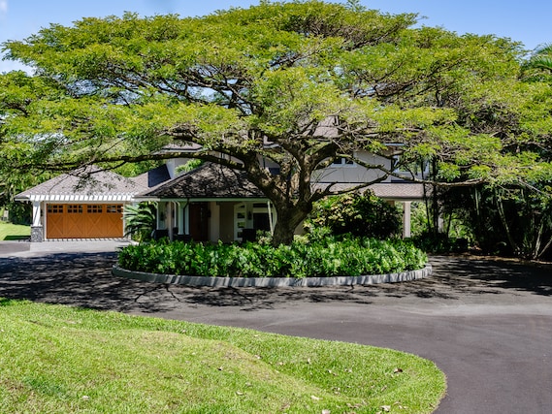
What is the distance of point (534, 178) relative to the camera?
1523 cm

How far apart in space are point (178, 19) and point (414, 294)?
9262mm

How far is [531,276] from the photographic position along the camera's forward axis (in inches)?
705

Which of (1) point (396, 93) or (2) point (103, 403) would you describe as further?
(1) point (396, 93)

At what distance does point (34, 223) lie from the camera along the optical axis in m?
32.9

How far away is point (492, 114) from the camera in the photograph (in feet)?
58.2

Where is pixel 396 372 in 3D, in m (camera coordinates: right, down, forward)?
(1.54, 2.13, 7.49)

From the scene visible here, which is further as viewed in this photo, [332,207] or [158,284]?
[332,207]

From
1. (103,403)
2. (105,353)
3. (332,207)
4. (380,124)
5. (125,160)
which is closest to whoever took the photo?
(103,403)

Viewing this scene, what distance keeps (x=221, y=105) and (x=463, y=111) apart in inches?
274

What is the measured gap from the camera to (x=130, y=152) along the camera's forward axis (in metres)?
17.4

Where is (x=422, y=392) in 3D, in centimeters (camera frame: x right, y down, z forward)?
(166, 210, 664)

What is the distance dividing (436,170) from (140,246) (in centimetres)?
1290

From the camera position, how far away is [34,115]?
12928 mm

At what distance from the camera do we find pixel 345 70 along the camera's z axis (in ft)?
48.3

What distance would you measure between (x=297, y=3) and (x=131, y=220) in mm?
17300

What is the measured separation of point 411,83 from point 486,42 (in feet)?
8.88

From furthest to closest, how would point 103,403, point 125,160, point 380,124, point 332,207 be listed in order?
point 332,207, point 125,160, point 380,124, point 103,403

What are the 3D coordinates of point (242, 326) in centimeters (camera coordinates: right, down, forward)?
(-60, 212, 1032)

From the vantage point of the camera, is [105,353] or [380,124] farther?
[380,124]

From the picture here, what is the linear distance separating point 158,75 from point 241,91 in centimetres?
251

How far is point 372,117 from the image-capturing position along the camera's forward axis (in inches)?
534

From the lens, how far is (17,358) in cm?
578
